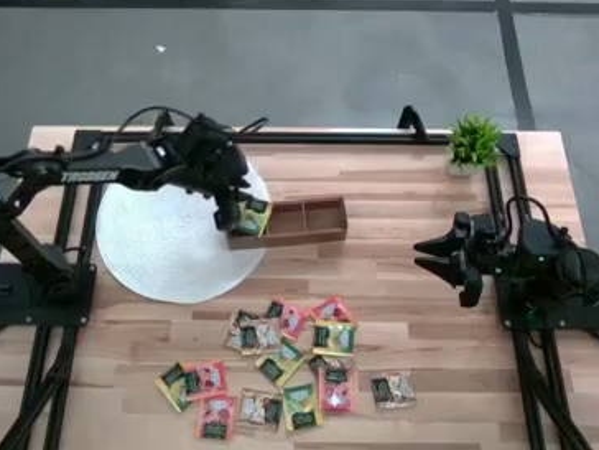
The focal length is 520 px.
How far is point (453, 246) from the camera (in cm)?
92.5
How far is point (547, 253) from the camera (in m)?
0.784
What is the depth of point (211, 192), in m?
0.961
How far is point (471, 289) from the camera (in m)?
0.820
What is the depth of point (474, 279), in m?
0.813
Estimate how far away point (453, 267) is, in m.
0.879
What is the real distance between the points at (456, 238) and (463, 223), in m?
0.032
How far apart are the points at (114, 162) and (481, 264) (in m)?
0.610
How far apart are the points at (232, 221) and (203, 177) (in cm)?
9.5
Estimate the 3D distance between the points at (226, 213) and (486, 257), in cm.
44.8
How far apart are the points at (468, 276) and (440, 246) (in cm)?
11.3
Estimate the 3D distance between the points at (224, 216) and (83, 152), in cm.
27.2
